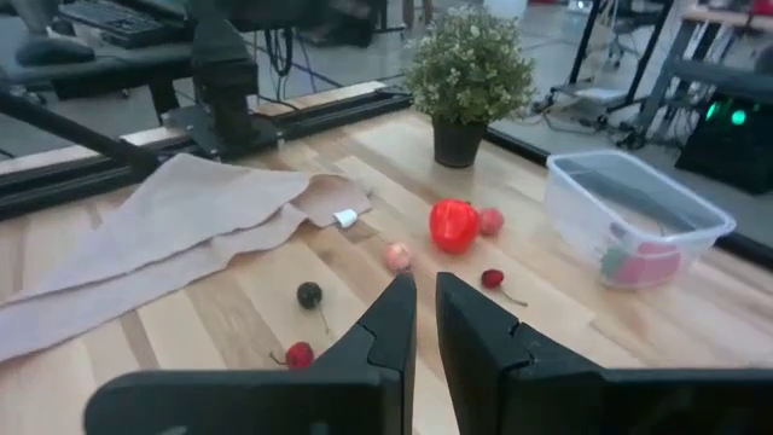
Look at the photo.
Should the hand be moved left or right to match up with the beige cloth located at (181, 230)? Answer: Left
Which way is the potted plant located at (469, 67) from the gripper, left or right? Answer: Right
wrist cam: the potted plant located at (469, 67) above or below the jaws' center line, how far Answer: Up: 6.3 centimetres
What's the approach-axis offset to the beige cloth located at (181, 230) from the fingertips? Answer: 32.5 centimetres
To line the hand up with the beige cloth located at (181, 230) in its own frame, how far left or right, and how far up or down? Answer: Left: 25.1 centimetres / down: 11.5 centimetres
